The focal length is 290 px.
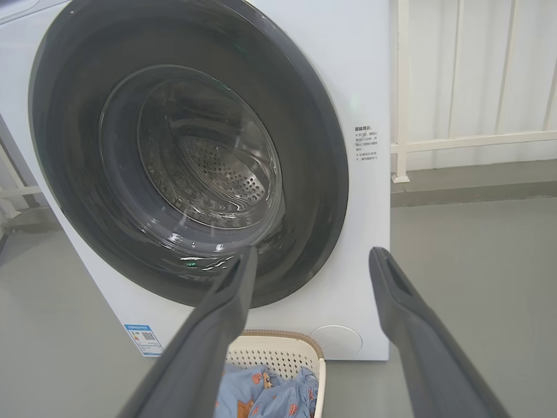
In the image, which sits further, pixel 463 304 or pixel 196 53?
pixel 463 304

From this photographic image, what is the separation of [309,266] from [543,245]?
87.3cm

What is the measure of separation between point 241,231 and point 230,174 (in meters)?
0.352

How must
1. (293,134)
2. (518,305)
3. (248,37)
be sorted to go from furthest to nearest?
1. (518,305)
2. (293,134)
3. (248,37)

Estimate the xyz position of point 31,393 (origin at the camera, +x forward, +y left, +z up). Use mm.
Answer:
(696, 616, -457)

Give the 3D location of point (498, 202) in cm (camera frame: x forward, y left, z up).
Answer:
(109.3, -90.0, 3.1)

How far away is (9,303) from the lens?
1103 mm

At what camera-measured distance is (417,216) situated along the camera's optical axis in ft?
3.676

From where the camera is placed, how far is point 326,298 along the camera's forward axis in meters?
0.513

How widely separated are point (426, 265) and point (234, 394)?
661mm

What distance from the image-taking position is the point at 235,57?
1.120 ft

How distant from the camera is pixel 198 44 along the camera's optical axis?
0.346m

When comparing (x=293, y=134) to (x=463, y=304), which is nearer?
(x=293, y=134)

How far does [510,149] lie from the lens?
126.2 centimetres

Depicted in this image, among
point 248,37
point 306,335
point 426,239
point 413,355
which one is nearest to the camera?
point 413,355

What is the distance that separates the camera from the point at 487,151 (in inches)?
50.97

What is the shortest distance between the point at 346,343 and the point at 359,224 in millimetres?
281

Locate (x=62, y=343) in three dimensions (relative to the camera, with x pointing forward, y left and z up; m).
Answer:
(0.844, 0.635, -0.395)

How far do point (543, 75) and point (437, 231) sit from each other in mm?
764

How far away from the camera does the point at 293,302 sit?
1.747 feet

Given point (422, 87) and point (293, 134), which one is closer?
point (293, 134)

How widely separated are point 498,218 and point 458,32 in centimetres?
71.5

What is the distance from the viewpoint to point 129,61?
1.272 feet
